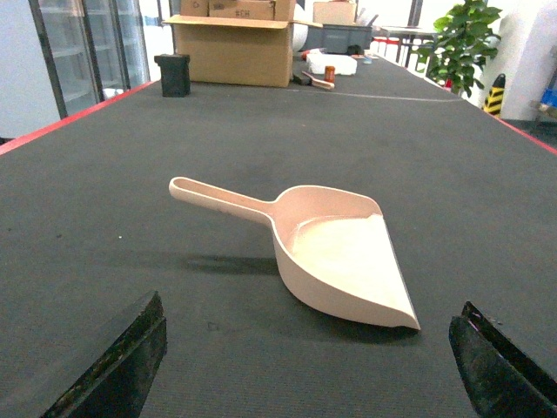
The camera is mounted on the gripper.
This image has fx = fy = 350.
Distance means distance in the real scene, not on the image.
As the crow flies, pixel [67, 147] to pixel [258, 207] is 65.3 centimeters.
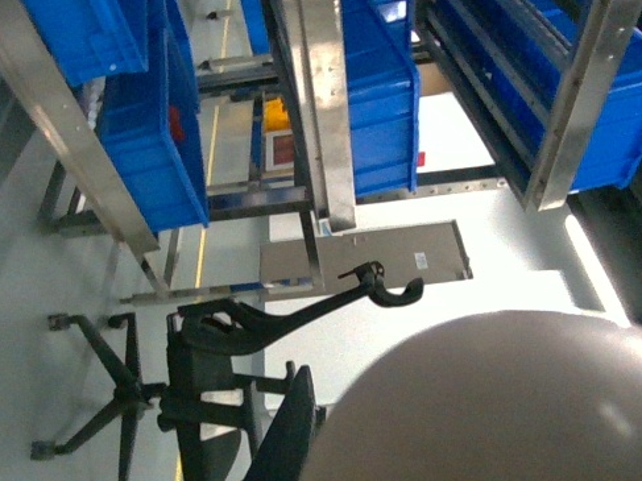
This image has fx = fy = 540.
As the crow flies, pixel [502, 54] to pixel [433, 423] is 151.4 centimeters.
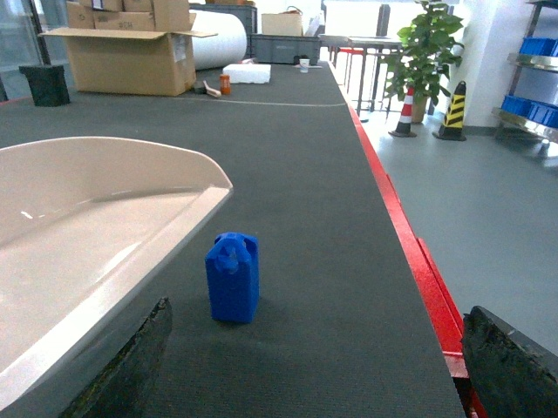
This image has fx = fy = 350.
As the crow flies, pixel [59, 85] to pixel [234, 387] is 139.7 centimeters.
